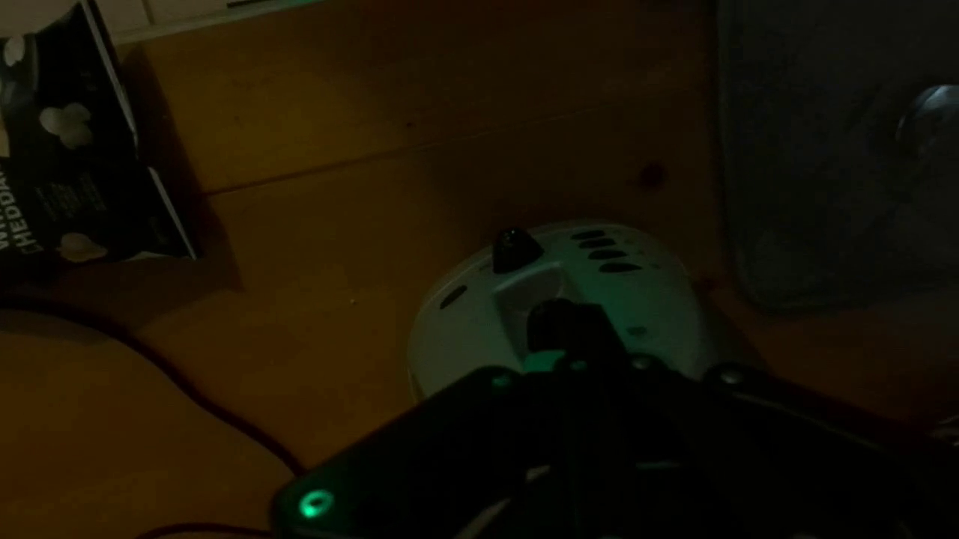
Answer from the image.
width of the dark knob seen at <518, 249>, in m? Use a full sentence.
The dark knob seen at <518, 249> is roughly 0.020 metres across.

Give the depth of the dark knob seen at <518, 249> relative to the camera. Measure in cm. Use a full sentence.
The dark knob seen at <518, 249> sits 24.4 centimetres from the camera.

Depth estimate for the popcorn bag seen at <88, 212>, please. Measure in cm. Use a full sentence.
The z-distance from the camera to the popcorn bag seen at <88, 212> is 25.3 centimetres.

